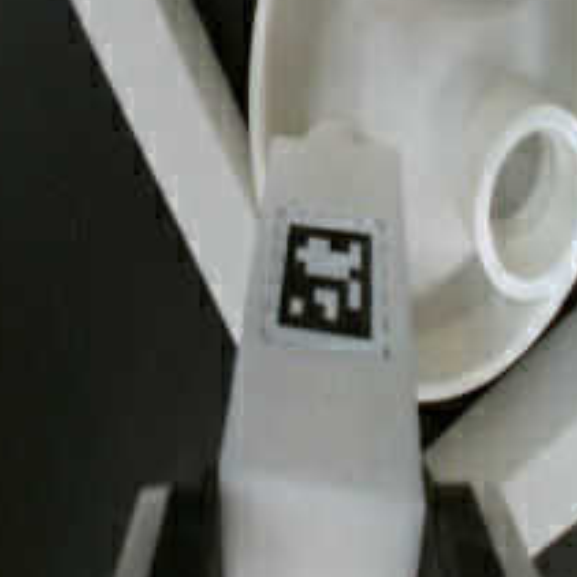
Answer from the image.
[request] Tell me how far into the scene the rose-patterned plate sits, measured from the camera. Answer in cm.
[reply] Not visible.
[request] From where this photo was taken, how far away is the spot at <236, 53> (cm)?
[reply] 14.9
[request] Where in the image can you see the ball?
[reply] No ball visible.
